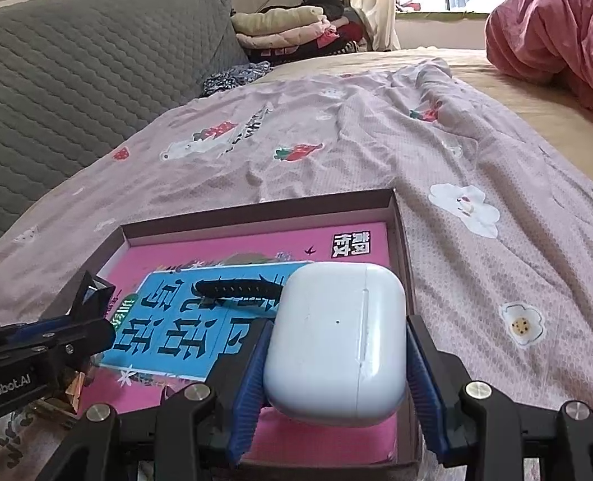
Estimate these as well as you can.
Query: Locate a white earbud case and estimate the distance from the camera (mm). If something is missing from the image, reply "None".
Result: (336, 342), 96 mm
Query: The surface at (253, 187): less than 200 mm from camera? Reply YES or NO.
Result: NO
Query: How far off is the surface at (247, 120) from whoever took this picture?
Result: The surface at (247, 120) sits about 700 mm away.
